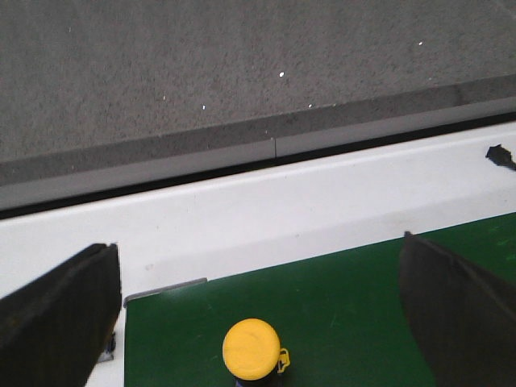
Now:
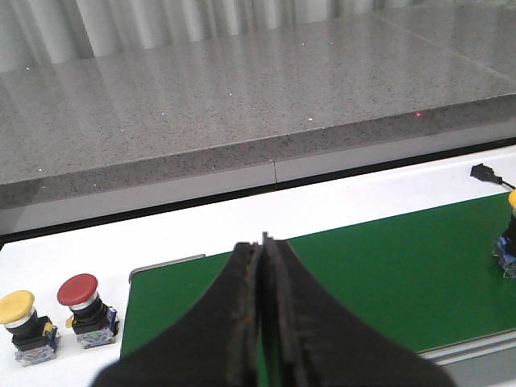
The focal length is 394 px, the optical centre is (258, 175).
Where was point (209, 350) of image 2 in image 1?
on the gripper
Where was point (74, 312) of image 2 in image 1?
hidden
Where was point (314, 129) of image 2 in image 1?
[323, 106]
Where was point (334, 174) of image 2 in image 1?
[340, 148]
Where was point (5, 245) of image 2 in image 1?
out of view
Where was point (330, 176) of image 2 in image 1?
[336, 150]
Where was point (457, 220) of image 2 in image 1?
[480, 246]
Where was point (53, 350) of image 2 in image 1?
hidden
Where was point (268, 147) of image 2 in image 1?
[271, 125]
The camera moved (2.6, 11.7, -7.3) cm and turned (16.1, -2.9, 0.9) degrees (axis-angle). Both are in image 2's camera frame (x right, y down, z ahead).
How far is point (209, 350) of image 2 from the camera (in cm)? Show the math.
Match in image 1: it moves with the camera, so can't triangulate
Depth by eye: about 6.3 cm
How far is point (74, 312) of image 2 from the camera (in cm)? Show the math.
Match in image 1: hidden, so can't triangulate
Depth by eye: about 39.2 cm
